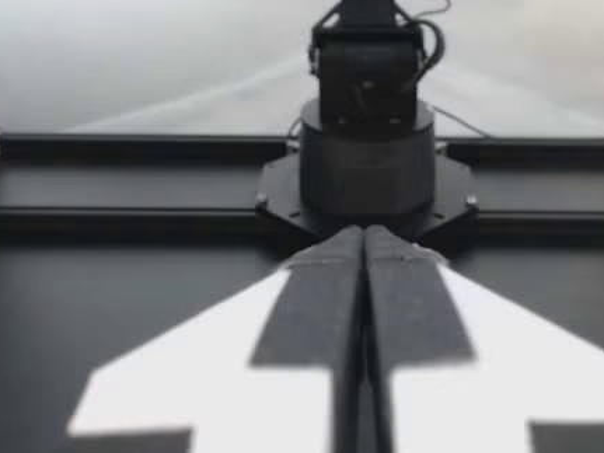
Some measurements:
what is distance of the spot at (161, 247) to the camera -> 78.6 centimetres
What's the z-distance of the spot at (124, 282) from the camera? -> 73.7 centimetres
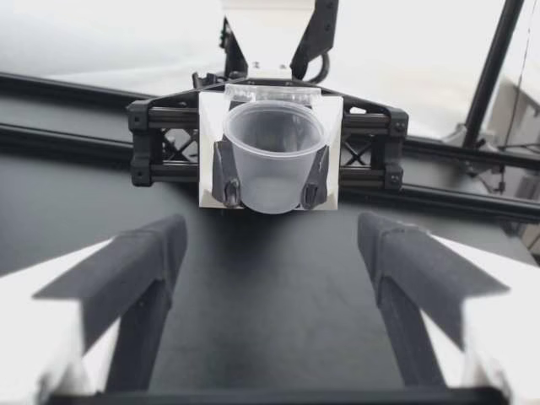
what is distance of the spot at (392, 19) to the camera -> 77.2 centimetres
What's the z-distance of the spot at (271, 370) from the camera? -> 37.6 centimetres
